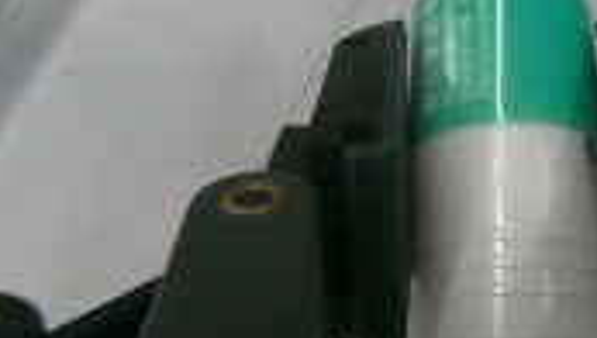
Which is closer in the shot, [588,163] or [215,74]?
[588,163]

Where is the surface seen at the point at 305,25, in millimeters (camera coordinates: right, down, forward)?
(3, -37, 197)

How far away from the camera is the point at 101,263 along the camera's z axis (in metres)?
0.186

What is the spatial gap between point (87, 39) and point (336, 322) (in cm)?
15.1

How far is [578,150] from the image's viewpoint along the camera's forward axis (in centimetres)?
8.0

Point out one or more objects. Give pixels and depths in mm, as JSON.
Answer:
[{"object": "green-and-white glue stick", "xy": [502, 70], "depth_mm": 81}]

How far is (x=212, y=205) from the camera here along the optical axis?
7.8cm

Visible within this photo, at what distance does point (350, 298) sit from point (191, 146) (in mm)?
117

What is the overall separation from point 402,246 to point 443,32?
2.7 cm

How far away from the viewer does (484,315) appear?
0.075m

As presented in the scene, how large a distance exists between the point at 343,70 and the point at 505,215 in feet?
0.092

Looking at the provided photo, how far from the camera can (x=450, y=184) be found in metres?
0.080

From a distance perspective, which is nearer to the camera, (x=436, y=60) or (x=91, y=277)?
(x=436, y=60)

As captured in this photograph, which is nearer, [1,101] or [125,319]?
[125,319]

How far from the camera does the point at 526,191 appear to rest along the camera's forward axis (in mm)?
77

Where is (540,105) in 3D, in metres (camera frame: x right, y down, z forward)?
(0.027, -0.007, 0.080)

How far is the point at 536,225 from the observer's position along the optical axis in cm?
7.6

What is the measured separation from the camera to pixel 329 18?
0.196m
